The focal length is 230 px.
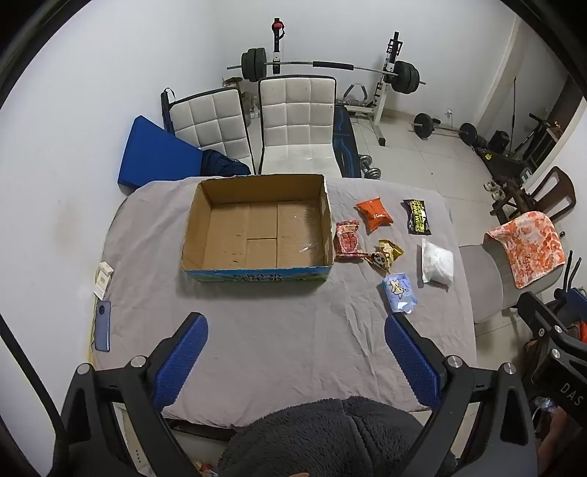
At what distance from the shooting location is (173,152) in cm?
82.9

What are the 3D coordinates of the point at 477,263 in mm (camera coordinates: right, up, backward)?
(955, -73, -887)

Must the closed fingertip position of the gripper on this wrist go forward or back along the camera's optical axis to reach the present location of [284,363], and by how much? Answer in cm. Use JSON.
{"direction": "forward", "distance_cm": 32.9}

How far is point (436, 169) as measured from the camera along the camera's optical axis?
173.8cm

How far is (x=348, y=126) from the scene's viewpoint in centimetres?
164.6

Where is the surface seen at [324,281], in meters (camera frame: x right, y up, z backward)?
(0.074, -0.078, -0.544)

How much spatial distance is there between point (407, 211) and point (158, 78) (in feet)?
3.96

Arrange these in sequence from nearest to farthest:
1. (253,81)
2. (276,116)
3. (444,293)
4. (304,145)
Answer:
(444,293) → (276,116) → (304,145) → (253,81)

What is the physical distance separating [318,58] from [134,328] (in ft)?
7.49

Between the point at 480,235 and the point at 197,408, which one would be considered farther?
the point at 480,235

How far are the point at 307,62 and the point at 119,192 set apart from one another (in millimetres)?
1677

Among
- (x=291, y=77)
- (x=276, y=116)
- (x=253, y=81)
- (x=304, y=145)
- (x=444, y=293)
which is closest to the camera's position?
(x=444, y=293)

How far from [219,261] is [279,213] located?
212 millimetres

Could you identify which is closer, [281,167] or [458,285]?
[458,285]

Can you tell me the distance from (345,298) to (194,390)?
1.418 ft

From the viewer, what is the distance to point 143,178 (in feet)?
2.26

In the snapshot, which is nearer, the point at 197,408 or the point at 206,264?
the point at 197,408

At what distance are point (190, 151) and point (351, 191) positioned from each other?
0.78 metres

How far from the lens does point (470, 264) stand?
88.6 cm

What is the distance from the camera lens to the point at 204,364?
0.45m

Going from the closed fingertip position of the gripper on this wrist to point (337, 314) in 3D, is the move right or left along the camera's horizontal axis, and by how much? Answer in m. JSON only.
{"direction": "right", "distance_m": 0.102}

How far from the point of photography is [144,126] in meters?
0.65

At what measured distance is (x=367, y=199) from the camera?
64.9 cm

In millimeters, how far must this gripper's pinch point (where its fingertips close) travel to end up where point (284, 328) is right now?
394

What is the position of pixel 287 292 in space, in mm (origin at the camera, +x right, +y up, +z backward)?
(-16, -103, -531)

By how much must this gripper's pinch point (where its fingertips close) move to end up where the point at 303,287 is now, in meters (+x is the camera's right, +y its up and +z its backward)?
(0.022, -0.057, -0.405)

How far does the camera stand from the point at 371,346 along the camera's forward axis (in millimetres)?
474
